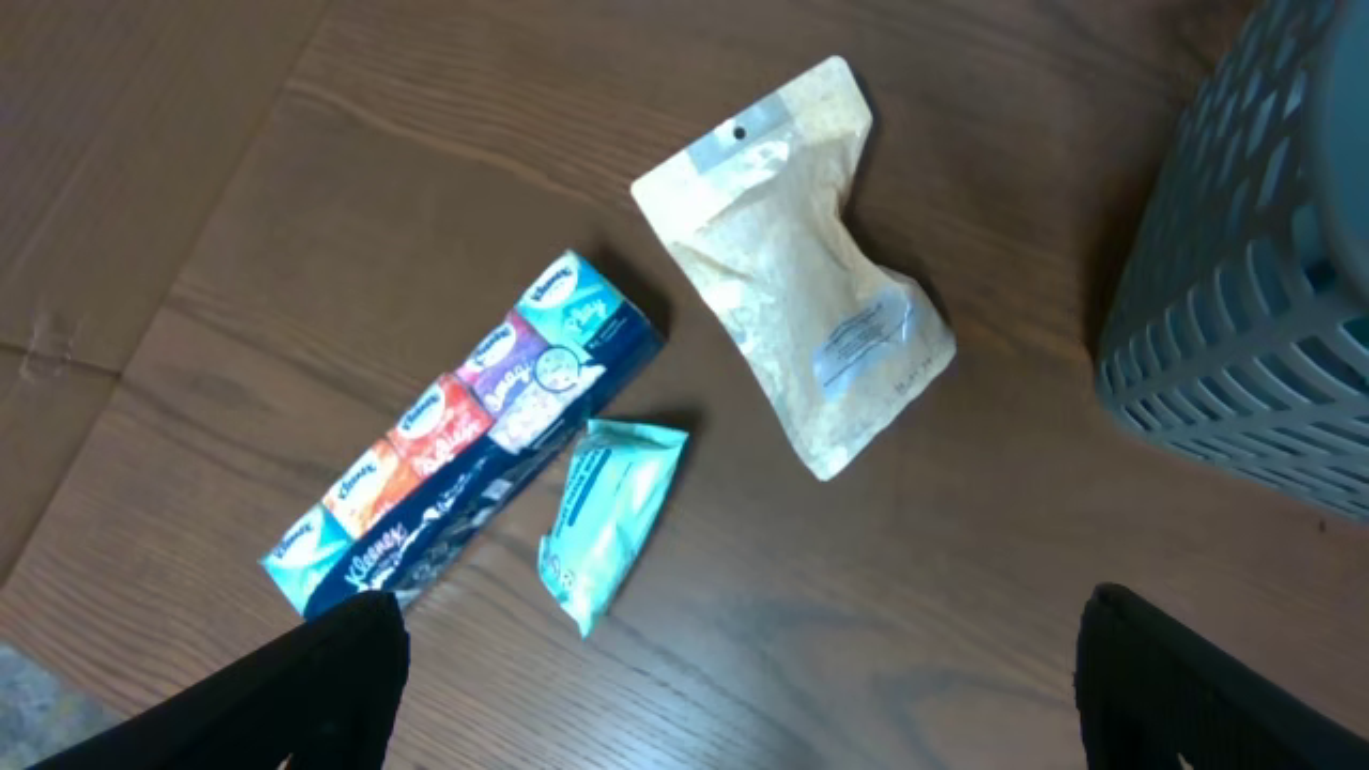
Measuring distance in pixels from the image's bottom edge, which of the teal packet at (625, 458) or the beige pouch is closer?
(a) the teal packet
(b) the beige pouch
a
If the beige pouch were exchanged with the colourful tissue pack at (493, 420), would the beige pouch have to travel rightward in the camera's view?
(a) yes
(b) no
b
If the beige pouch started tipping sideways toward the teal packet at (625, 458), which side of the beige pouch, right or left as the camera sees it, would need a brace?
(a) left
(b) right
a
